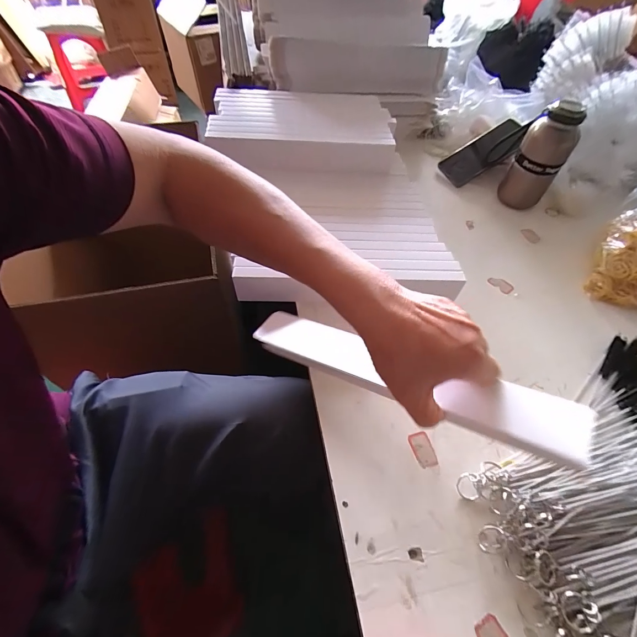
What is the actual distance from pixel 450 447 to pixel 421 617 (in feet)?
0.490

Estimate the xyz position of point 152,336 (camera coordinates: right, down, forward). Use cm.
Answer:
(-31.0, 3.4, 61.6)

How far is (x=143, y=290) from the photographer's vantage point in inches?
22.70

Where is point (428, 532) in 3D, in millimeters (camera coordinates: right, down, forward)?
(105, 205, 316)

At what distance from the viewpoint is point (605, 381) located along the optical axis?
40.8cm

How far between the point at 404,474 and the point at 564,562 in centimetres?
14.6

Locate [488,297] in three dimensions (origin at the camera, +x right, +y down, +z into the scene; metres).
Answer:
(0.252, -0.031, 0.488)

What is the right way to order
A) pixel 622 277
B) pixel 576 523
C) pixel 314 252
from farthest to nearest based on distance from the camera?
pixel 622 277, pixel 576 523, pixel 314 252

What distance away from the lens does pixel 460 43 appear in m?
0.796

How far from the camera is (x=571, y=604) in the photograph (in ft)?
0.906

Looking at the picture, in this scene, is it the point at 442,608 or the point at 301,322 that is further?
the point at 301,322

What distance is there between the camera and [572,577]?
11.13 inches

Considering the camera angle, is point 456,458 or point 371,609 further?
point 456,458

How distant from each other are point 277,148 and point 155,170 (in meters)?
0.310

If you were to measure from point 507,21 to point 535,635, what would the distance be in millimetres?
1095

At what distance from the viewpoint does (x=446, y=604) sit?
0.285 meters

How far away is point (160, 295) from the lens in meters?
0.588

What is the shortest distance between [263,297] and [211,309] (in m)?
0.204

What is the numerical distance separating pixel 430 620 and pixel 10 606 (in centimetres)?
31.2

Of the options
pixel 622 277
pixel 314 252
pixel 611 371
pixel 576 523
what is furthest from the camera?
pixel 622 277

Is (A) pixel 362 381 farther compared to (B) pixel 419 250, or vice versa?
(B) pixel 419 250

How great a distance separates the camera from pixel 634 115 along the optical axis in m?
0.502

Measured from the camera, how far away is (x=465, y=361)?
255 millimetres
